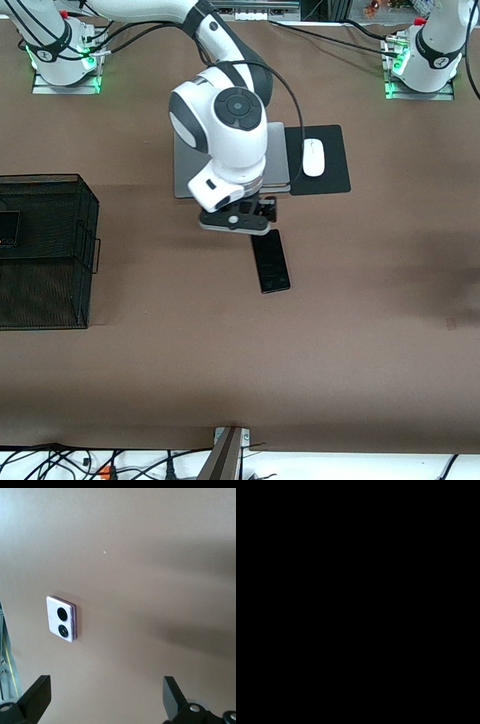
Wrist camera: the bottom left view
What distance separates the small lilac-white phone at x=62, y=618 from the camera (centimetres)? 39.5 centimetres.
How far into the scene is point x=95, y=535, counting from the camera (centimetres)? 29.5 centimetres.
Tell me how far into the scene point x=163, y=521 sits, measured from the camera. (Unit: centimetres) 23.0 centimetres.
What's the front-to-back distance from point x=235, y=587 to point x=82, y=684, relative to the camera (centimetres)? 25.0 centimetres.
How far does the camera sit from point x=199, y=579 (centimetres)? 22.7 centimetres.
Is the camera more than 10 centimetres away from point x=231, y=560? True or false? True.
